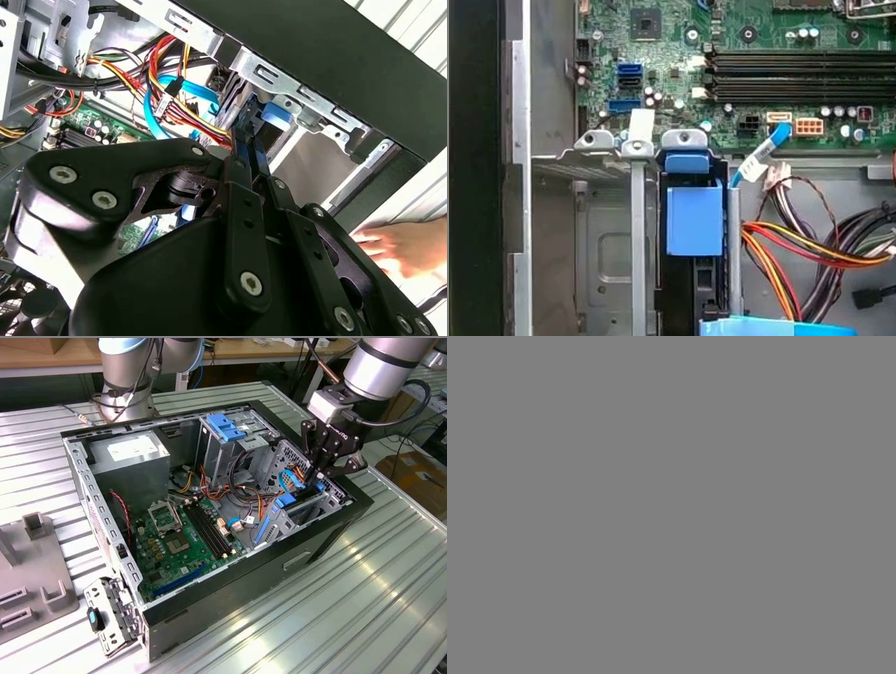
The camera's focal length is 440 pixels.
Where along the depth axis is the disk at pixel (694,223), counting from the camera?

16.7 centimeters

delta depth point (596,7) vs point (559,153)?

4.5 centimeters

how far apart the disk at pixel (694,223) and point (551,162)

7.0 centimeters

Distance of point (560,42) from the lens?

28.2 centimeters

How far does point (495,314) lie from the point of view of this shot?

15.2 centimeters

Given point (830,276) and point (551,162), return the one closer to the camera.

Point (551,162)

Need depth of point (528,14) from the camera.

16.8 centimeters

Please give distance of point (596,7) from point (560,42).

5.4 centimeters

